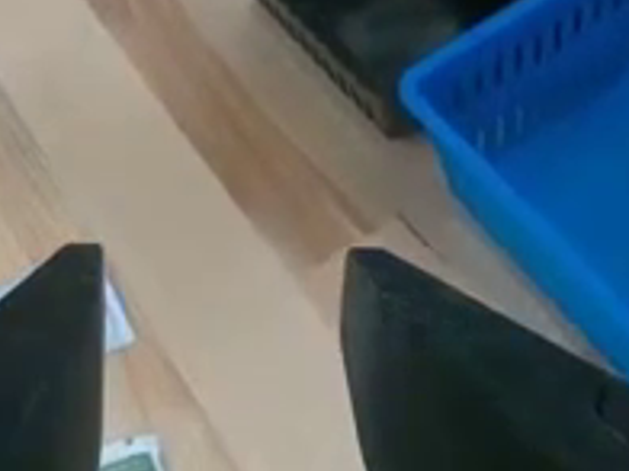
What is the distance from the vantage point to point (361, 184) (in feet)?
1.099

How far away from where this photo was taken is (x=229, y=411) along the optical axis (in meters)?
0.304

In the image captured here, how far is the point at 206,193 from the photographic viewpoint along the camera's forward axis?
0.337 metres

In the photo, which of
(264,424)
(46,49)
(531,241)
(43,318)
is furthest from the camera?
(46,49)

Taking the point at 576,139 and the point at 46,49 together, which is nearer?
the point at 576,139

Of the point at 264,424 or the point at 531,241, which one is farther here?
the point at 264,424

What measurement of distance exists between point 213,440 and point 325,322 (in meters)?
0.048

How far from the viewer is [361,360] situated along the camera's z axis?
0.335 ft

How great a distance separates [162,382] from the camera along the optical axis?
1.012 feet

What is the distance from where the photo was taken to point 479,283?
12.52 inches

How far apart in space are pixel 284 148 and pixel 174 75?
0.165 ft

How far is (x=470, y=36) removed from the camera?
28.8cm

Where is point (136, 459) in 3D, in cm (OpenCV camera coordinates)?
(-5.1, 6.3, 29.8)

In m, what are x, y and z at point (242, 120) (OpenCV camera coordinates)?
(-0.025, -0.039, 0.349)

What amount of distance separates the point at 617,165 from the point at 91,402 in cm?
26.5

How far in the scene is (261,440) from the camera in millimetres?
300

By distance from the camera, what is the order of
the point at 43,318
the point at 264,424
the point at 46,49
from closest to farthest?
the point at 43,318 → the point at 264,424 → the point at 46,49

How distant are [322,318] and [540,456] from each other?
0.245 meters

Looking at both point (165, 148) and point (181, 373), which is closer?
point (181, 373)

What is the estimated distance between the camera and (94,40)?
369 millimetres

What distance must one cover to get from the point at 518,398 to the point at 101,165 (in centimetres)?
28.3

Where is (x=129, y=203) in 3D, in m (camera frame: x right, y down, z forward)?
(-0.061, -0.010, 0.337)
